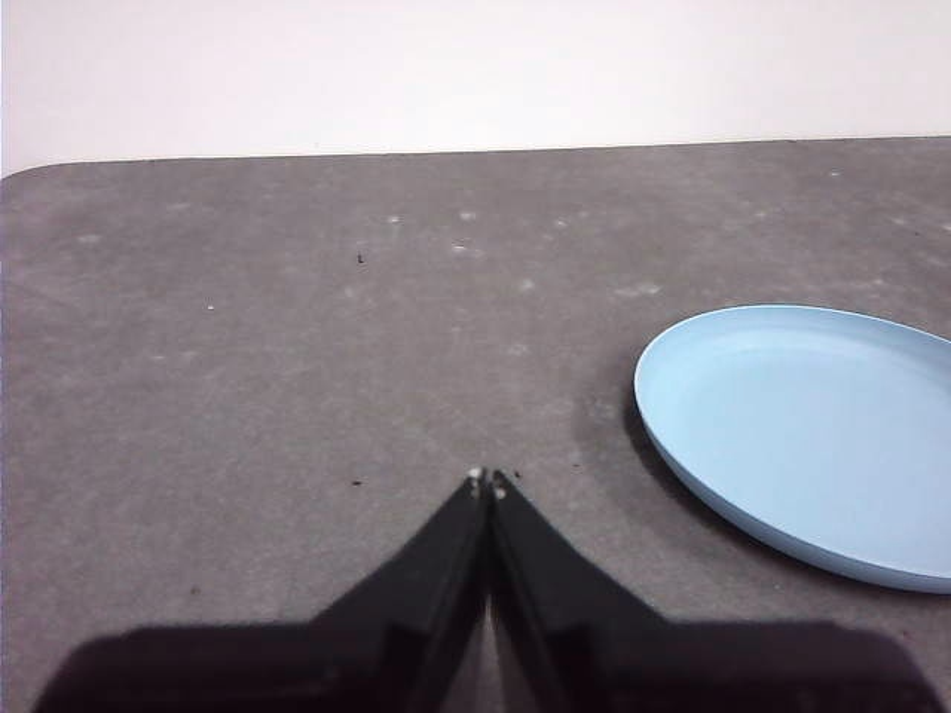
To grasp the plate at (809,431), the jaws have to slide right.
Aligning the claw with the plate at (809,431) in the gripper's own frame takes 0.156 meters to the right and 0.079 meters down.
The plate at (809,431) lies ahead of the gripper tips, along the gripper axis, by 0.193 meters.
